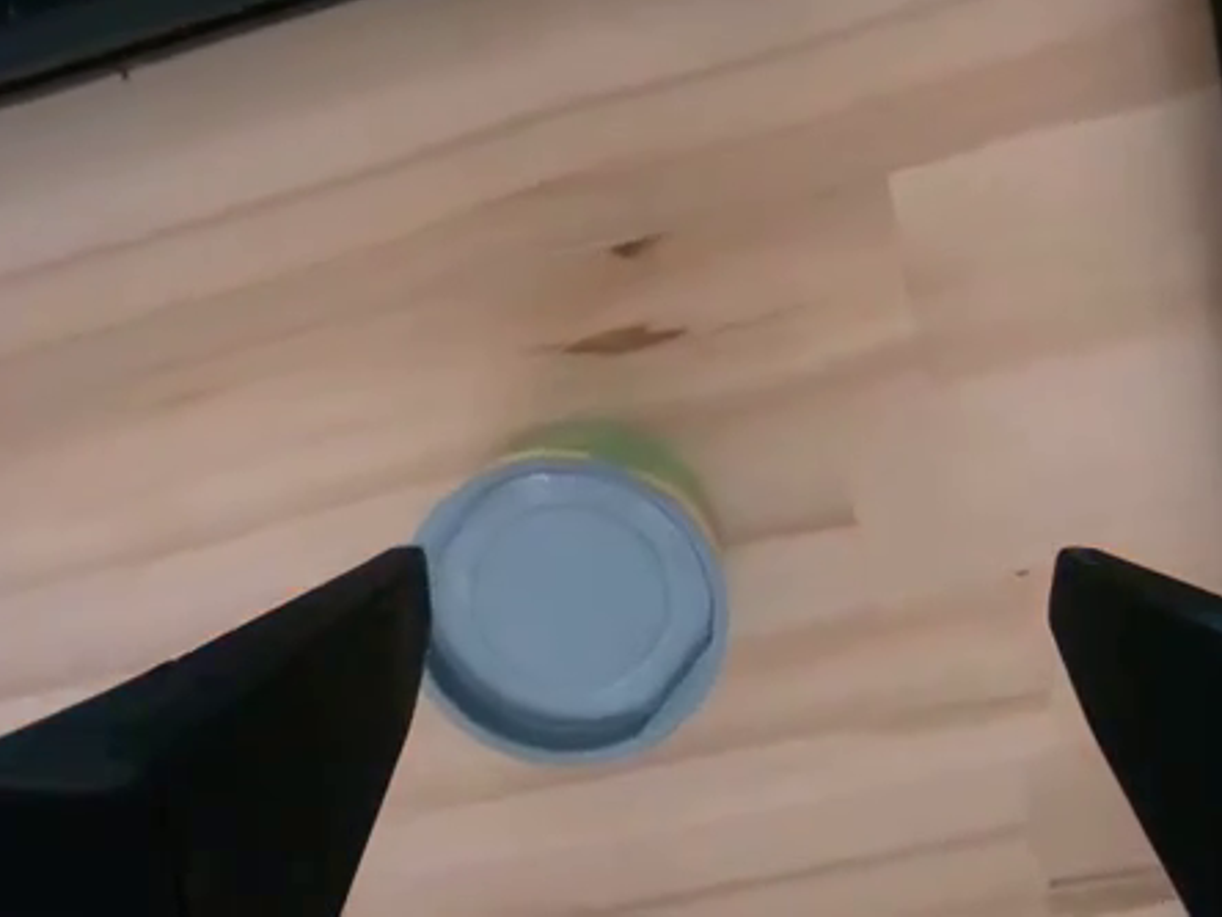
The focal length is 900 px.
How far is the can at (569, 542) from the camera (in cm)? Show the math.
True span ≈ 7.4 cm
Edge pixels: (562, 426), (583, 758)
Span in the image = √((583 - 562)² + (758 - 426)²) = 333 px
Depth = focal length · true span / span in the image = 900 · 7.4 / 333 = 20.0 cm
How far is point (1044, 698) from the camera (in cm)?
21.5
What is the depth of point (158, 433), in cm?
21.5
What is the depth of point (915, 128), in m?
0.196
